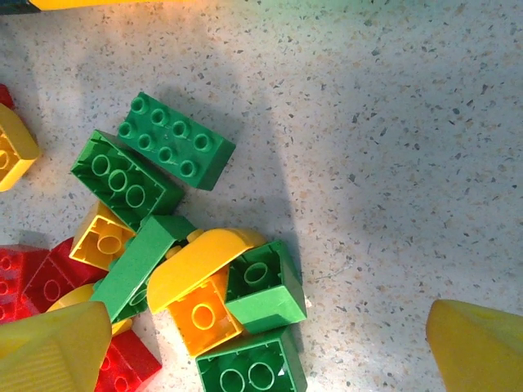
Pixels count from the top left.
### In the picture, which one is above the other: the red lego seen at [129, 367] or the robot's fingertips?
the robot's fingertips

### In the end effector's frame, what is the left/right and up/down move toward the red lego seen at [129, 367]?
left 7.7 cm, down 9.2 cm

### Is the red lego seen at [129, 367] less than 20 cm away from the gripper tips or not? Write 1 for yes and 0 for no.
1

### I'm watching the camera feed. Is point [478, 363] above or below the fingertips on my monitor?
below

